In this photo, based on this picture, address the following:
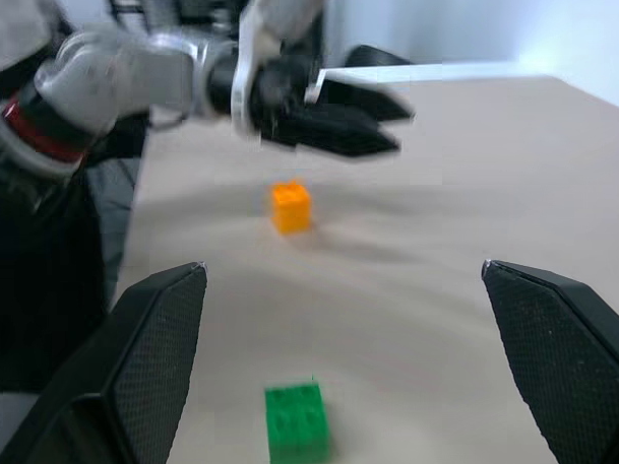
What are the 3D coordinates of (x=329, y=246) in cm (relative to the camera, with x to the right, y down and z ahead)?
(1.8, 1.3, 36.0)

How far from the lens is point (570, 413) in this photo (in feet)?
0.23

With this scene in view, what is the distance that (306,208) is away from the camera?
1.190ft

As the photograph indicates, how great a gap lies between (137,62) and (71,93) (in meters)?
0.05

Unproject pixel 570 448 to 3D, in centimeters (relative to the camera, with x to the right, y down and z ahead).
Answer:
(4.6, 3.8, 7.0)

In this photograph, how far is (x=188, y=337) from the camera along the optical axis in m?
0.09

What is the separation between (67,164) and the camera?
0.30 m

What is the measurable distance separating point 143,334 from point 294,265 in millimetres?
274

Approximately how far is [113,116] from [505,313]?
0.30m

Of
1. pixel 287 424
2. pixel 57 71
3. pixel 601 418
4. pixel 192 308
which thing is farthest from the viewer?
pixel 57 71

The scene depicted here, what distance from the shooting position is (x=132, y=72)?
0.28 meters

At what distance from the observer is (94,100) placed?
0.914ft

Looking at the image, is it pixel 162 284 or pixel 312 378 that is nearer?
pixel 162 284

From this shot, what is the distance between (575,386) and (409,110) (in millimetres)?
298

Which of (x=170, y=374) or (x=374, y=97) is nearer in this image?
(x=170, y=374)

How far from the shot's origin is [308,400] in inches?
8.06

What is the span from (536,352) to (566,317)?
1.3 cm

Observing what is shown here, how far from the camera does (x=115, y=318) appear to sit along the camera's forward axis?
68 mm

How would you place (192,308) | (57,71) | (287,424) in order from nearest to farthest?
1. (192,308)
2. (287,424)
3. (57,71)

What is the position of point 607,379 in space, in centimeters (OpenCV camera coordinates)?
(4.6, 2.3, 6.1)

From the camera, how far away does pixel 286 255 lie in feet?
1.15

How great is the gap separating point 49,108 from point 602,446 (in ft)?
1.09
